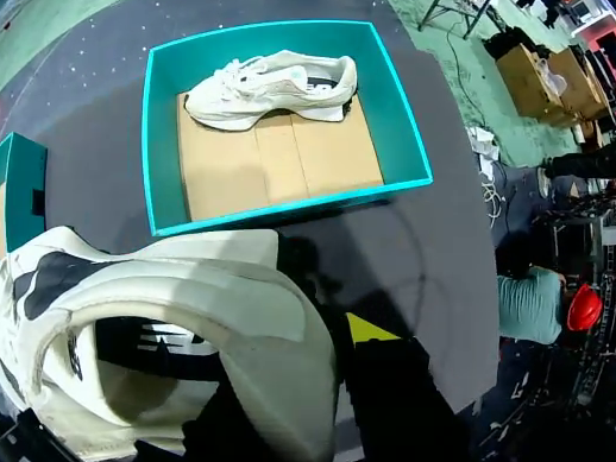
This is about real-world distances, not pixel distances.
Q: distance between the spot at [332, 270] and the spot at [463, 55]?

2330 mm.

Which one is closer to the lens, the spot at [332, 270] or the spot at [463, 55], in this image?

The spot at [332, 270].

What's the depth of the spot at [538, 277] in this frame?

930 mm.

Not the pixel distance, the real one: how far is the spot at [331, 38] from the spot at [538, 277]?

1475 mm.

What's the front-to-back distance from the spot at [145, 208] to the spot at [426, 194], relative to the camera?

81 mm.

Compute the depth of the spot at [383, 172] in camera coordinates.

435 mm.

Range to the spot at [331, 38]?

344 mm.

